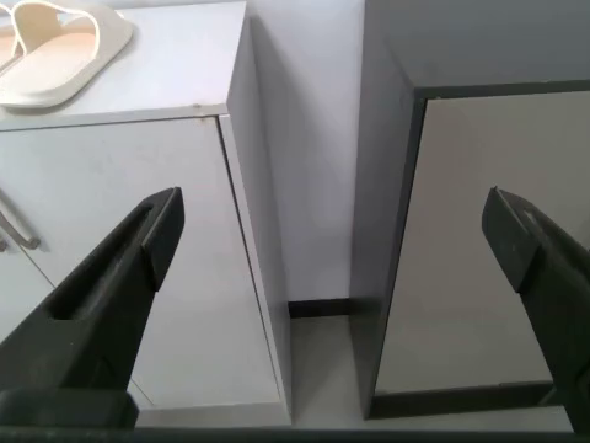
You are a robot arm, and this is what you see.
(1) From the camera, how far is the surface at 323,25?
Solution: About 643 millimetres
(2) For this image, determine the depth of the surface at 219,218.
Solution: About 500 millimetres
(3) whats closer to the camera the surface at 199,257 or the surface at 200,182
Solution: The surface at 200,182
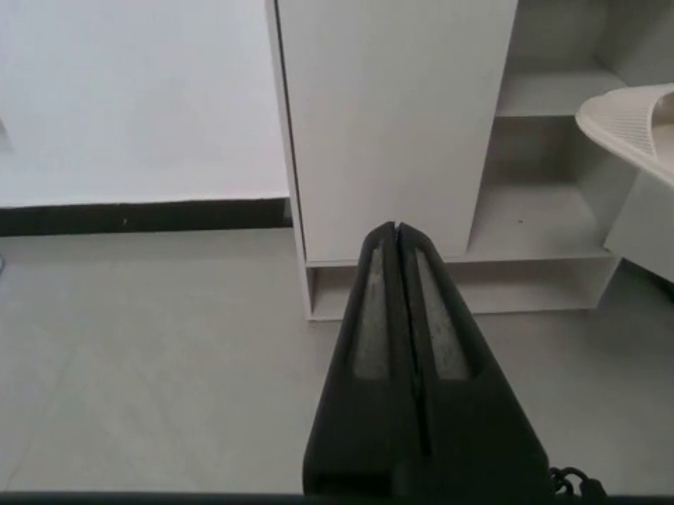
(4) From the camera, how far is the surface at 215,101?
Solution: About 867 millimetres
(5) For this image, determine the depth of the surface at 228,199.
Solution: About 1001 millimetres
(6) whats closer to the camera the surface at 174,319 or the surface at 642,73
Solution: The surface at 642,73
